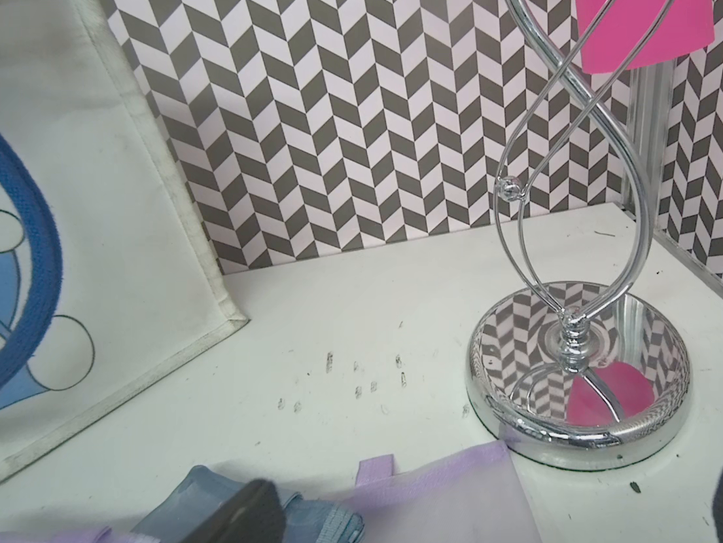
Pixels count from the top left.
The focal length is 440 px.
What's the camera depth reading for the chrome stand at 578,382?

about 0.247 m

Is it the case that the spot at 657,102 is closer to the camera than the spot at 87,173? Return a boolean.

false

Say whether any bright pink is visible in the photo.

Yes, at the upper right.

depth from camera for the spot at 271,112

about 0.466 m

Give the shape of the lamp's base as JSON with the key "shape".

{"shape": "round"}

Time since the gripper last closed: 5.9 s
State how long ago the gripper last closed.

The gripper last closed 5.9 s ago.

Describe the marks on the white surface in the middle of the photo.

small dark scuff marks

